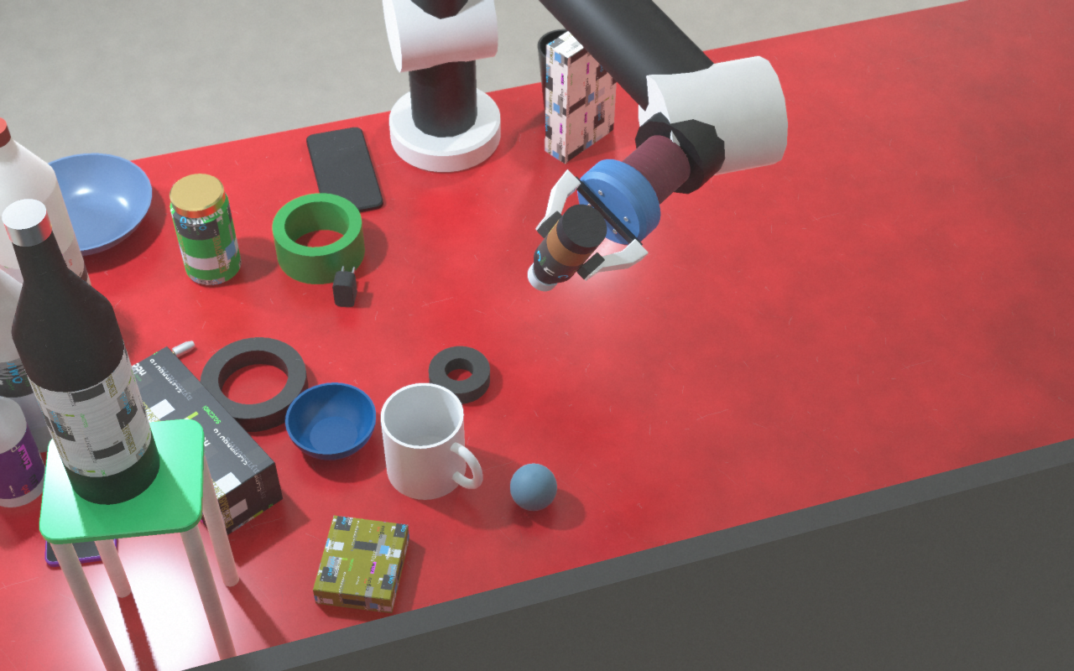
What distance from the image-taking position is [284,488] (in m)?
1.542

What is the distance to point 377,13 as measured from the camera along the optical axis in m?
3.566

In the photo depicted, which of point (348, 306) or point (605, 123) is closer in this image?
point (348, 306)

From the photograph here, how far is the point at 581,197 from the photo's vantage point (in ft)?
4.572

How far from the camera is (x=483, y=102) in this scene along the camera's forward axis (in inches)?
74.57

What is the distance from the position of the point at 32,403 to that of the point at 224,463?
0.700 feet

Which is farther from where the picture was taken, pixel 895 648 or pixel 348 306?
pixel 348 306

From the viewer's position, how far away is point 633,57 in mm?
1447

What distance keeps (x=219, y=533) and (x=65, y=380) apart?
1.091ft

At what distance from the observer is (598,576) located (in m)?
1.064

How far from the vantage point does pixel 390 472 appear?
1.531m

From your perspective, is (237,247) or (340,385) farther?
(237,247)

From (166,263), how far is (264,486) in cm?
38.6

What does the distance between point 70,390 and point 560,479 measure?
0.589 m

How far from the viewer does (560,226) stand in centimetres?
129.4

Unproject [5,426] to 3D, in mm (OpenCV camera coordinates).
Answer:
(-522, 89, 1449)

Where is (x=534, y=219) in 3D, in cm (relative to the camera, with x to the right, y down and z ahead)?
(-0.3, -14.2, 180.6)
